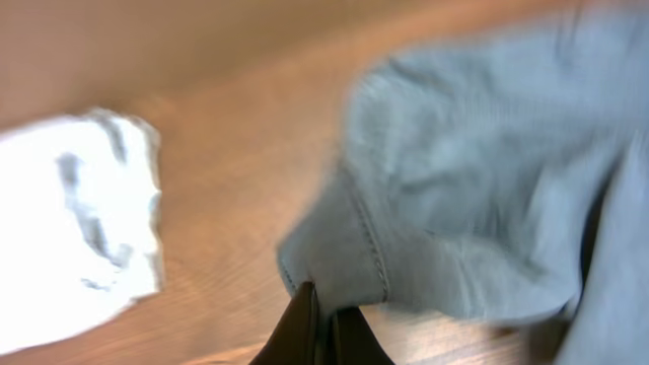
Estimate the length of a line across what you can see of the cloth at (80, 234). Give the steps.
True size ≈ 28.4 cm
Opposite edges: (80, 117), (80, 333)
Size in the image = 333 - 117 = 216 px
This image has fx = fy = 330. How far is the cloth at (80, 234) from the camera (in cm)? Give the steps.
Distance from the camera = focal length × true size / size in the image = 330 × 28.4 / 216 = 43.4 cm
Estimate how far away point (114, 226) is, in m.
0.416
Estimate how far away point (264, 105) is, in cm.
47.5
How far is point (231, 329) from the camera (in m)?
0.390
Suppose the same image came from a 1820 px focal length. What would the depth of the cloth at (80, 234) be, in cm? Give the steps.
Distance from the camera = focal length × true size / size in the image = 1820 × 28.4 / 216 = 239.3 cm
